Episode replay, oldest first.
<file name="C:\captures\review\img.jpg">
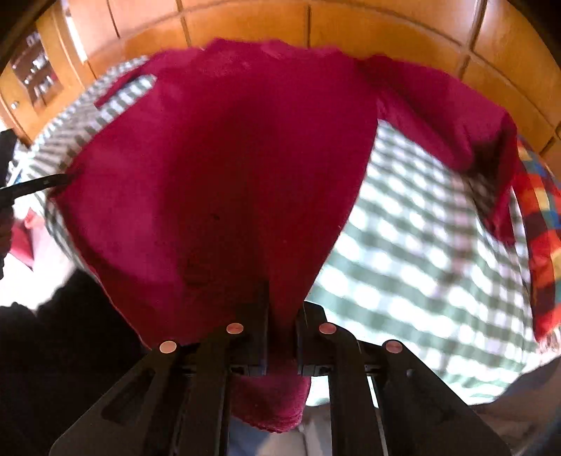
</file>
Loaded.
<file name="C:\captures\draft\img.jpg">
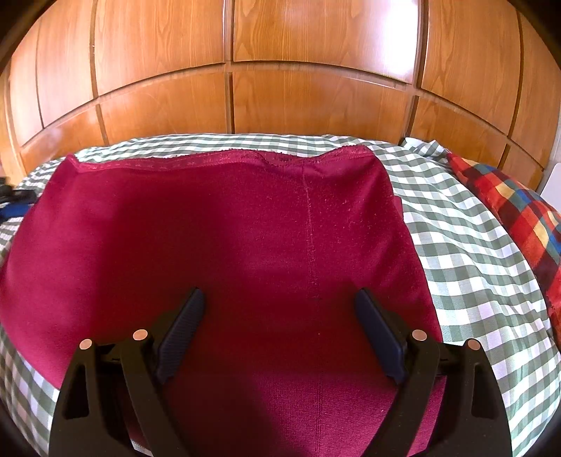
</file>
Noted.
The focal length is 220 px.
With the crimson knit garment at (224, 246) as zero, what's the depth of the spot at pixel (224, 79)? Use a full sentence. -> From the camera, the spot at pixel (224, 79) is more distant than the crimson knit garment at (224, 246) by 20.9cm.
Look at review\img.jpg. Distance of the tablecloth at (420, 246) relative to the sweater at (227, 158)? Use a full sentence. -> The tablecloth at (420, 246) lies at a distance from the sweater at (227, 158) of about 17.0cm.
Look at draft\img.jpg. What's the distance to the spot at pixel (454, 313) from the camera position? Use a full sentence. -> Measured from the camera, the spot at pixel (454, 313) is 12.3cm away.
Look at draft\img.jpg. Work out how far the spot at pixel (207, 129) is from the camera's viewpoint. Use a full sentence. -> From where the picture was taken, the spot at pixel (207, 129) is about 41.3cm away.
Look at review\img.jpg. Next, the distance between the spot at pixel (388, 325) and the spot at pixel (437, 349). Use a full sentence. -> A straight line from the spot at pixel (388, 325) to the spot at pixel (437, 349) would be 5.4cm long.
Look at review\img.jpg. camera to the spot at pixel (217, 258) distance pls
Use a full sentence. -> The camera sees the spot at pixel (217, 258) at a depth of 12.9cm.
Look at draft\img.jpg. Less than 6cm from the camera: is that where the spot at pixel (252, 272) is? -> no
